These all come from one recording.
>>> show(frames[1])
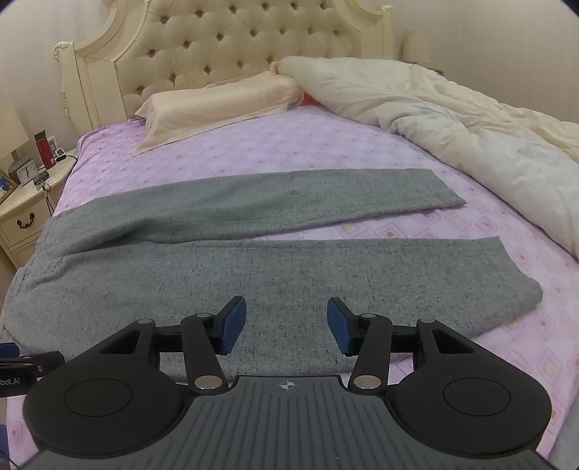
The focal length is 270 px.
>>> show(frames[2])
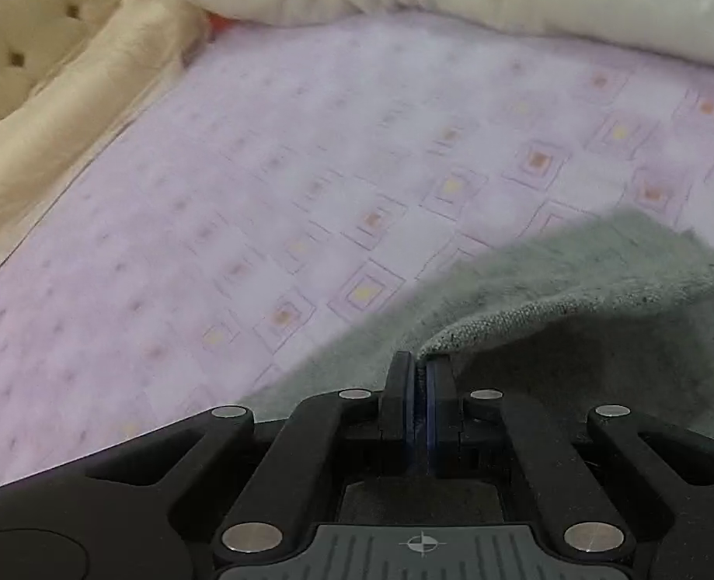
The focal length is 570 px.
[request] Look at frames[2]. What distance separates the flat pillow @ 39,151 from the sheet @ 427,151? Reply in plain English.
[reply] 687 mm
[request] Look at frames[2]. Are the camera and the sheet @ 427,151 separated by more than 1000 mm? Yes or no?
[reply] no
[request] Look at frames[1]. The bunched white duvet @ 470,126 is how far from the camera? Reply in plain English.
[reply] The camera is 570 mm from the bunched white duvet @ 470,126.
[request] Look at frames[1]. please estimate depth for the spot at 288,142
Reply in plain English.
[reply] 634 mm, roughly.
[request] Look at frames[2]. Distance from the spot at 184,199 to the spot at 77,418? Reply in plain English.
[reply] That's roughly 234 mm.
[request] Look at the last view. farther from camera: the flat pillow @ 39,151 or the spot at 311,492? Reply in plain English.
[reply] My answer is the flat pillow @ 39,151.
